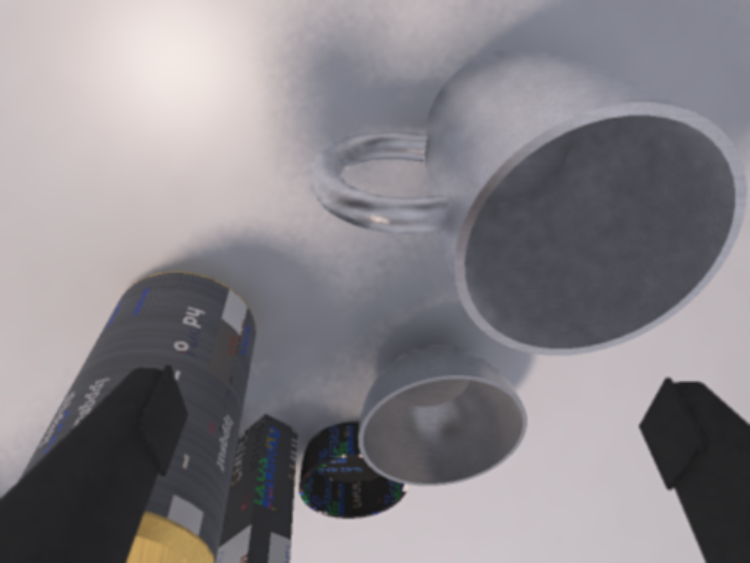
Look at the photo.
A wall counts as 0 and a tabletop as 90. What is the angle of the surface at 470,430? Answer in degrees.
26
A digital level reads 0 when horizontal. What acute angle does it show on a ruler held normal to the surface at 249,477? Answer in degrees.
0
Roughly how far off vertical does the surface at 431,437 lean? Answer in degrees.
29
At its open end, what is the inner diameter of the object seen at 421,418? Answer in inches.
3
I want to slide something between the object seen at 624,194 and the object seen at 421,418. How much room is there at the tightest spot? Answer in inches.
2
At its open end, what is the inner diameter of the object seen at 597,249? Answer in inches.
3
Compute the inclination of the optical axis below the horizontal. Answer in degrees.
55
